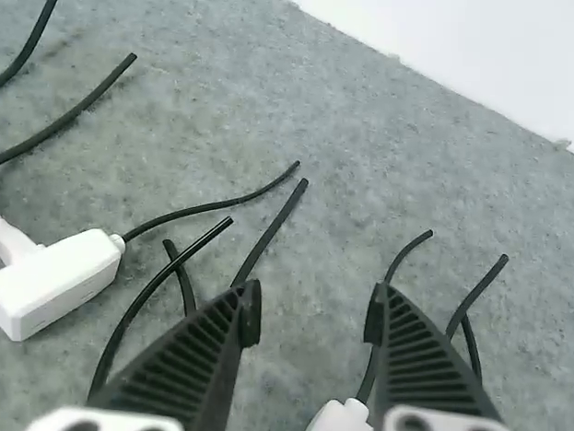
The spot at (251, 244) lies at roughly 24.4 cm from the camera.
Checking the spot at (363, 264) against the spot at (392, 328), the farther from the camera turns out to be the spot at (363, 264).
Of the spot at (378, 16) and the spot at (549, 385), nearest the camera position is the spot at (549, 385).
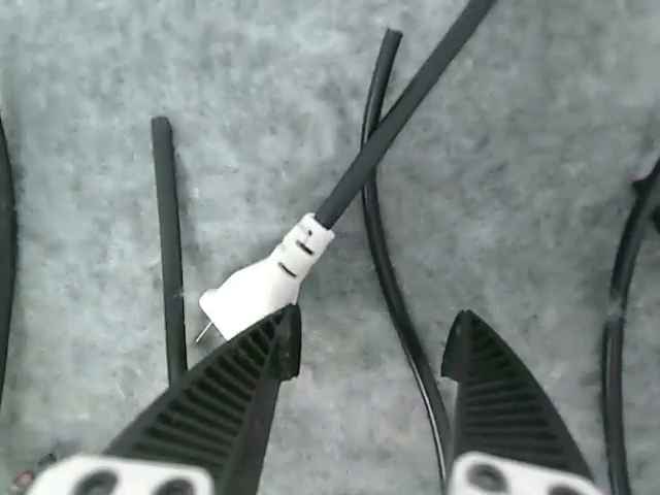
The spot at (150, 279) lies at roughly 14.0 cm from the camera.
